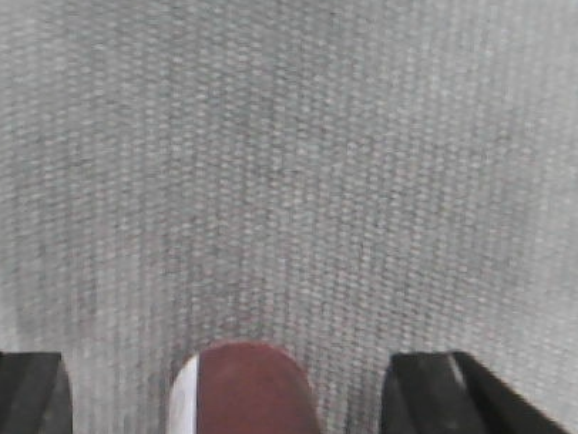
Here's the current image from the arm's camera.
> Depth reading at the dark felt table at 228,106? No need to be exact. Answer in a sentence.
The camera sees the dark felt table at 228,106 at a depth of 13cm.
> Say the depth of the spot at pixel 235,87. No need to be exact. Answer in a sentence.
In camera coordinates, the spot at pixel 235,87 has a depth of 13cm.
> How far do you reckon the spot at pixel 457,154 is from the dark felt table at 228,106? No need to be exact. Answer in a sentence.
The estimated distance from the dark felt table at 228,106 to the spot at pixel 457,154 is 4cm.
